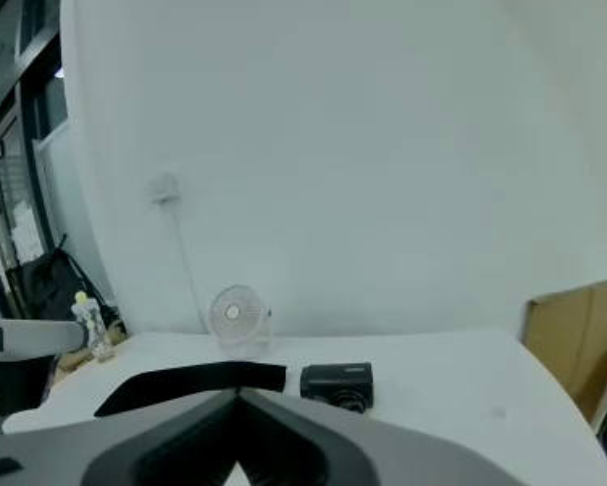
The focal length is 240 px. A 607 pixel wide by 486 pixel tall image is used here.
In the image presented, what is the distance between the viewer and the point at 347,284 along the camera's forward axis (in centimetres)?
68.2

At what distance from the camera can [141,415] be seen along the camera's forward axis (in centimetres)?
6.2

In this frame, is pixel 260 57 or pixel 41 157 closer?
pixel 260 57

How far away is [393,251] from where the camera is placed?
658 millimetres

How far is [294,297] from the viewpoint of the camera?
2.306 feet

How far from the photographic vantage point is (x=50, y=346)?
109mm

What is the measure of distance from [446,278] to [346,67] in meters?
0.61

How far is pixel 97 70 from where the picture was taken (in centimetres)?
62.1

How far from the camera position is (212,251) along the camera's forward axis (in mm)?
714

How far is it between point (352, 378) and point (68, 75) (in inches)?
53.68

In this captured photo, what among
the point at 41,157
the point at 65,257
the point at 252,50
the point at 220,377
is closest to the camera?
the point at 220,377

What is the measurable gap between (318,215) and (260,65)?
1.455 ft

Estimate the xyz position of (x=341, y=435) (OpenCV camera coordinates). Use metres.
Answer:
(0.015, 0.061, 0.066)

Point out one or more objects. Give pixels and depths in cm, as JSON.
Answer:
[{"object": "hair dryer", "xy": [339, 385], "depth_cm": 34.2}, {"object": "bag", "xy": [191, 385], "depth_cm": 39.2}]

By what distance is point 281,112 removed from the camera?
624 mm

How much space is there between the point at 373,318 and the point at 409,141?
48.2 cm

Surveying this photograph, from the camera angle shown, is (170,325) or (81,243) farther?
(81,243)

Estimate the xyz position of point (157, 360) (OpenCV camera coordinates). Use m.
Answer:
(-0.410, 0.338, 0.563)
